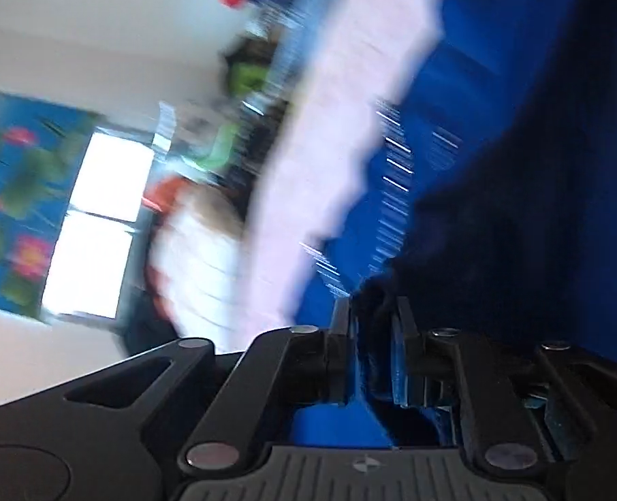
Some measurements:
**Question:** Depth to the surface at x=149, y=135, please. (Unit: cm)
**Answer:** 273 centimetres

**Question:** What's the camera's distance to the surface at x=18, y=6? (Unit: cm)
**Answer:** 253 centimetres

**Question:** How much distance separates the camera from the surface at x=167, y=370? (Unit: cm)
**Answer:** 9 centimetres

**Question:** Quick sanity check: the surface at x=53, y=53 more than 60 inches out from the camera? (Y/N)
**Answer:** Y

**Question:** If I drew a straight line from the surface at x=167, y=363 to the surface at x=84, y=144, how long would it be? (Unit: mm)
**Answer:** 2840 millimetres

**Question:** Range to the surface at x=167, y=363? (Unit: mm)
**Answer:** 90 millimetres

